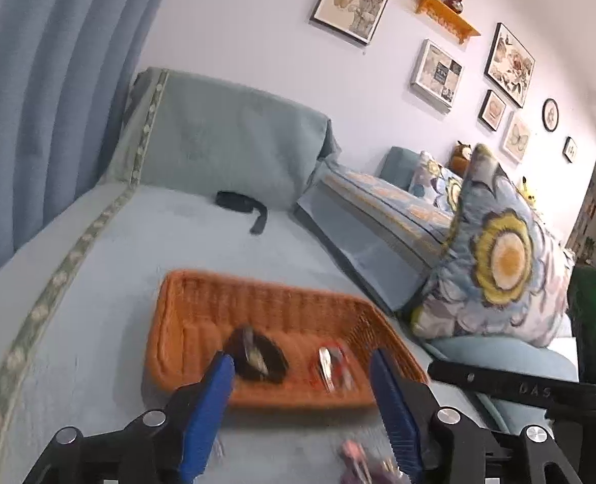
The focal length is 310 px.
Looking at this photo, what's the depth of the surface at [476, 39] (centimetres)? Answer: ~138 cm.
When you look at this picture and think about how far things are from the camera, which would you say is nearer, the surface at [379, 80] or the surface at [201, 116]? Answer: The surface at [201, 116].
Can you tell me whether the surface at [373, 116] or the surface at [516, 216] is closer to the camera? Answer: The surface at [516, 216].
The surface at [499, 76]: less than 78 cm from camera? Return a boolean. Answer: False
How far away does the surface at [331, 368] sit from the point where this was shot (centimetres)? Answer: ~34 cm.
Work out how far the surface at [379, 80] is from the surface at [331, 368]. Give it in centimetres. Answer: ~143 cm.
